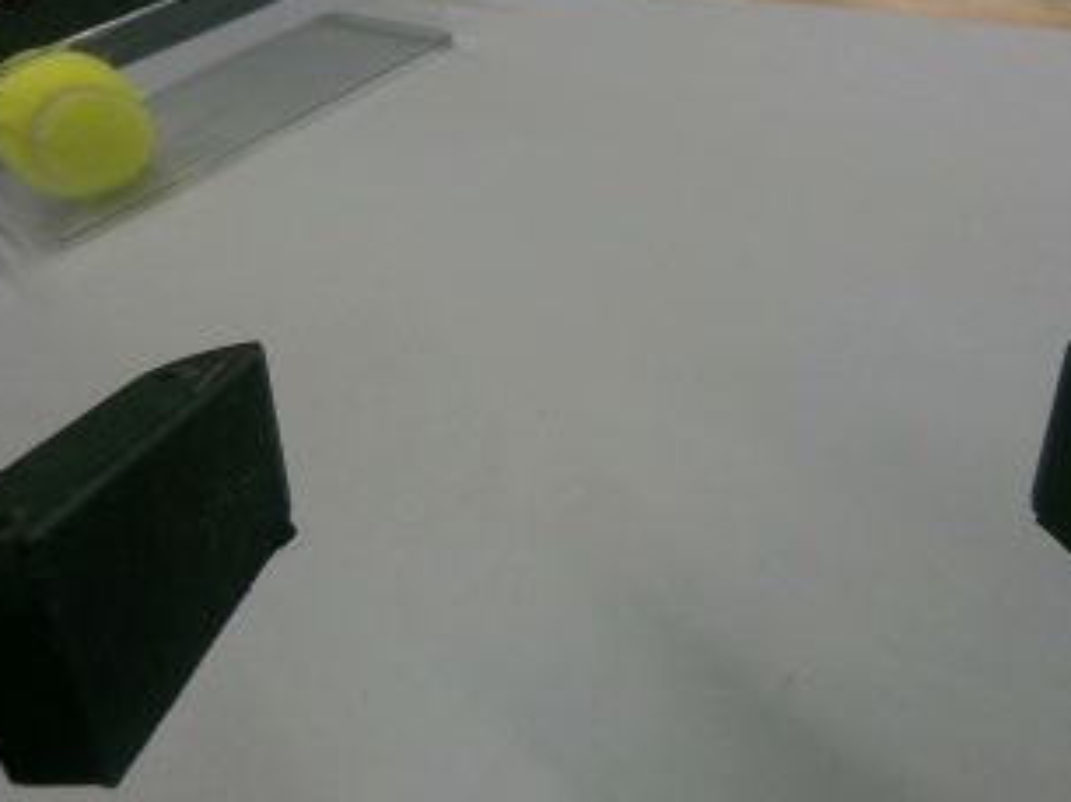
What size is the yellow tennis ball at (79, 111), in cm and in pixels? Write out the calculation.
Real size ≈ 6.5 cm
Opposite edges: (17, 175), (118, 73)
Apparent size = √((118 - 17)² + (175 - 73)²) = 144 px
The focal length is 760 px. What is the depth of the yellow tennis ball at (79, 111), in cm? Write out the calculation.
Depth = focal length · real size / apparent size = 760 · 6.5 / 144 = 34.3 cm
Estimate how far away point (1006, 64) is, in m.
0.332
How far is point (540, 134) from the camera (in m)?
0.359
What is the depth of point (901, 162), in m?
0.291
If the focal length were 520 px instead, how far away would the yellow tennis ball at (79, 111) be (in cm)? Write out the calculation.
Depth = focal length · real size / apparent size = 520 · 6.5 / 144 = 23.5 cm
